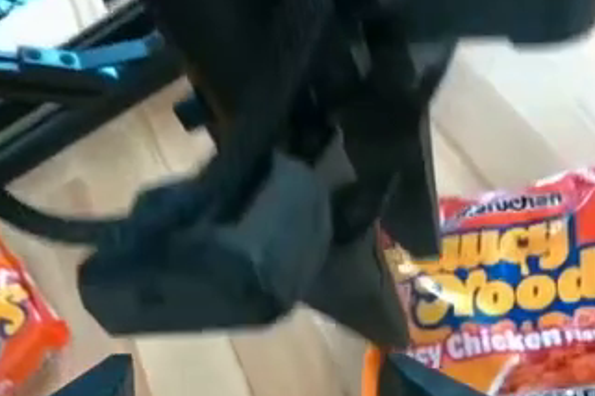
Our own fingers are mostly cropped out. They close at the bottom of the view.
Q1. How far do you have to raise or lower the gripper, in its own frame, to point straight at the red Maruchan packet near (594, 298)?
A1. 0.020 m down

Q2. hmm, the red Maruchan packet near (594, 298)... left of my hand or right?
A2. right

